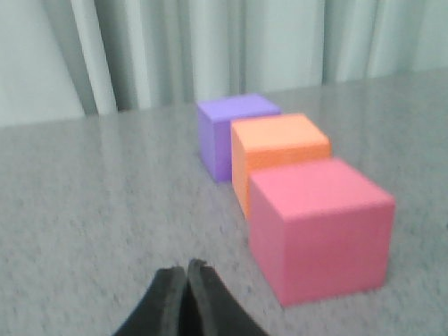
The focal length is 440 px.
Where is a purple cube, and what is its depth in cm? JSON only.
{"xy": [216, 113], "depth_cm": 37.8}
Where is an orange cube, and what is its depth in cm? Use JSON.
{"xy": [268, 142], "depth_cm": 30.7}
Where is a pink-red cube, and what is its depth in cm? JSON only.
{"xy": [321, 219], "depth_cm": 21.9}
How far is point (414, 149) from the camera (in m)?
0.41
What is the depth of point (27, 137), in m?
0.55
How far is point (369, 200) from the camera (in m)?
0.22
